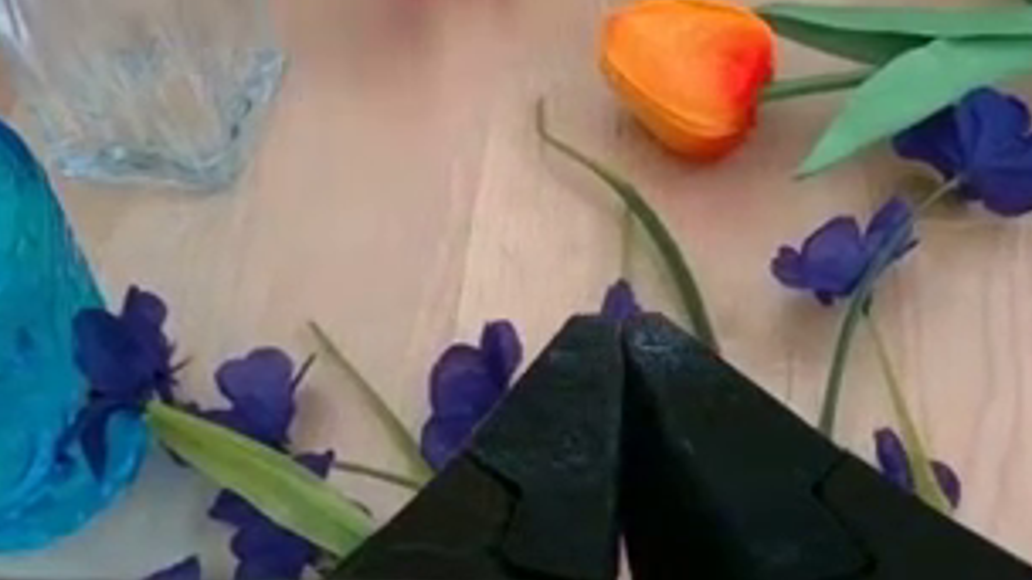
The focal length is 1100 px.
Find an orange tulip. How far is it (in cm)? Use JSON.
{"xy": [687, 45], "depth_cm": 25.7}
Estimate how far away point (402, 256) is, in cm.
27.0
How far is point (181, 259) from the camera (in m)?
0.278
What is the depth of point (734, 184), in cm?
27.0
